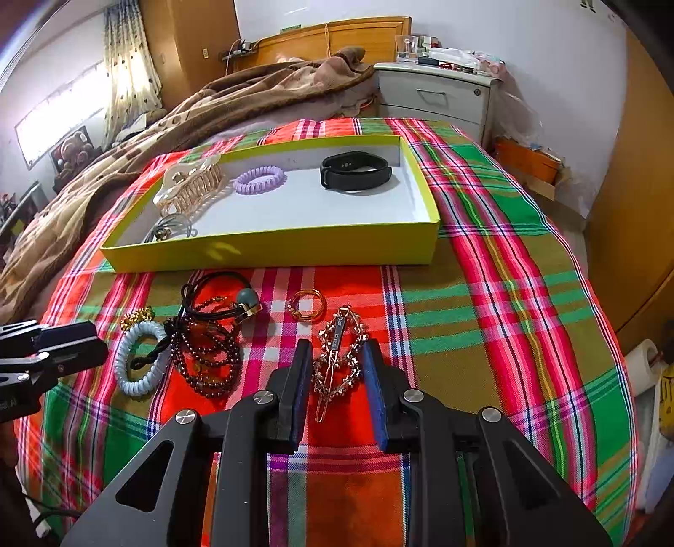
Prompt: Which has the larger depth value, the white nightstand near (438,97) or the rhinestone hair clip near (339,358)? Answer in a sentence.
Response: Of the white nightstand near (438,97) and the rhinestone hair clip near (339,358), the camera is farther from the white nightstand.

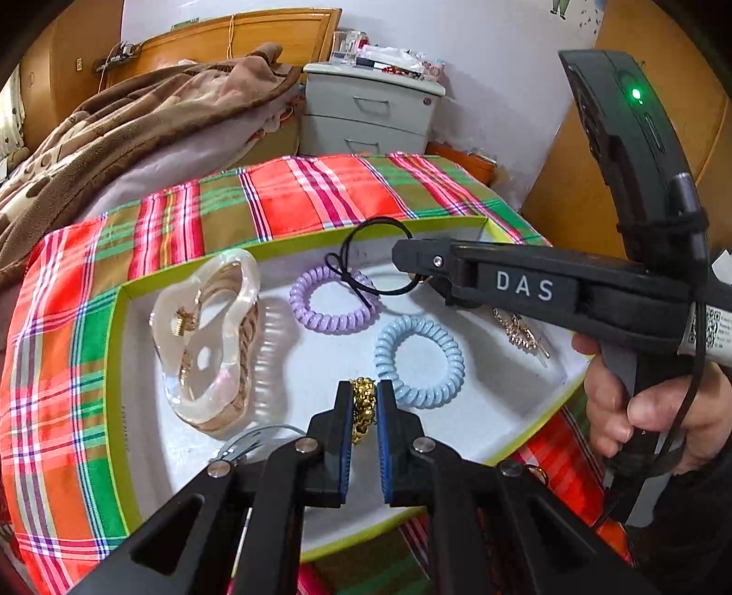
Prompt: Which has the larger depth value, the wooden wardrobe near (572,182) or the gold hairpin near (521,333)? Answer in a sentence.
Response: Of the wooden wardrobe near (572,182) and the gold hairpin near (521,333), the camera is farther from the wooden wardrobe.

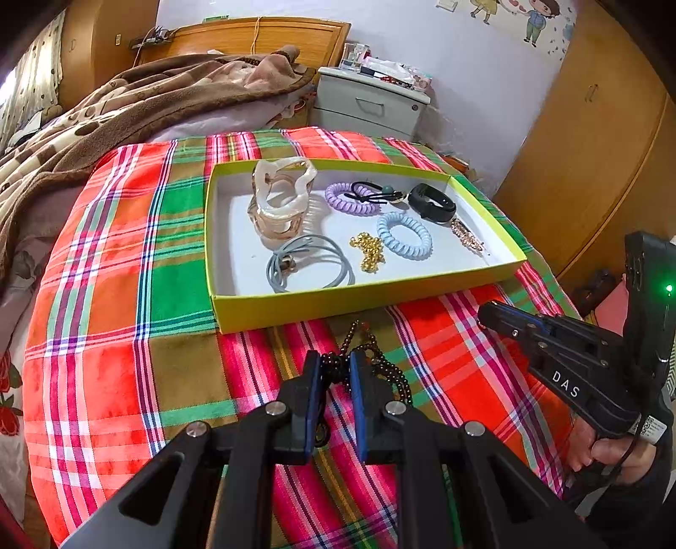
Prompt: Which has the larger depth value, the spot at (138,451) or the plaid cloth near (127,338)? Answer in a sentence.
Response: Of the spot at (138,451) and the plaid cloth near (127,338), the camera is farther from the plaid cloth near (127,338).

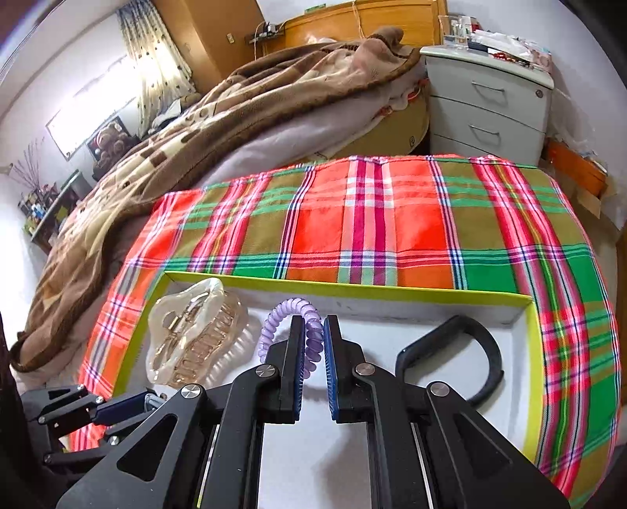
Prompt: Which has the larger depth value, the plaid cloth near (392,227) or the brown blanket near (176,157)? Answer in a sentence.
Response: Of the plaid cloth near (392,227) and the brown blanket near (176,157), the camera is farther from the brown blanket.

